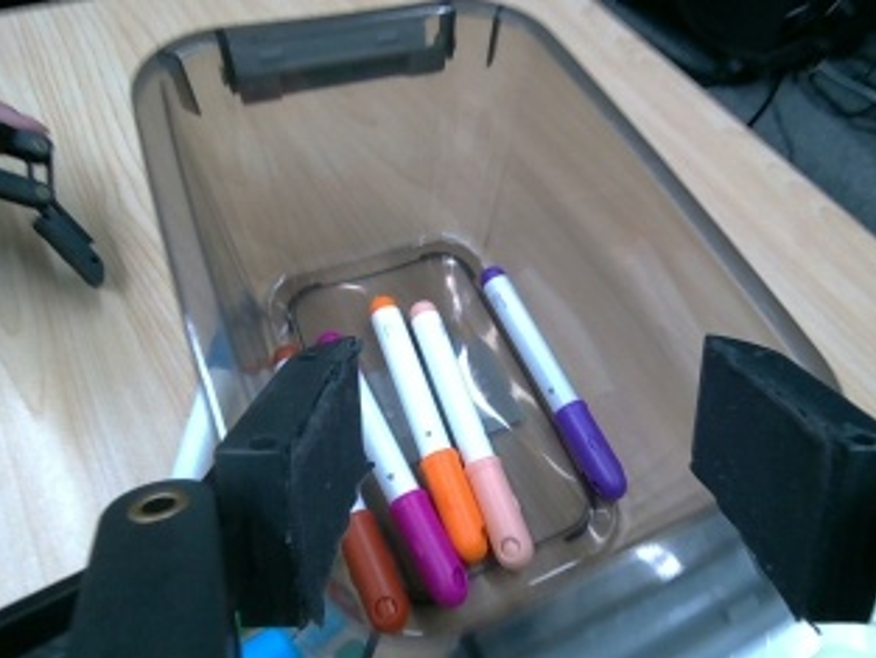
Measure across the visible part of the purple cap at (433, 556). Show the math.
Actual size ≈ 4.6 cm
Edge pixels: (403, 495), (457, 603)
Size in pixels = sqrt((457 - 403)^2 + (603 - 495)^2) = 121 px
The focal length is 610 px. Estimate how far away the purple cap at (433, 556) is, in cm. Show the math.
Distance from the camera = focal length * actual size / size in pixels = 610 * 4.6 / 121 = 23.2 cm
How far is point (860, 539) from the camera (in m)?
0.070
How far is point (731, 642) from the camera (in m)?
0.151
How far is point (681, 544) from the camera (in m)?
0.145
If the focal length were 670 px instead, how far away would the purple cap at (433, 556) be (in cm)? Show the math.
Distance from the camera = focal length * actual size / size in pixels = 670 * 4.6 / 121 = 25.5 cm
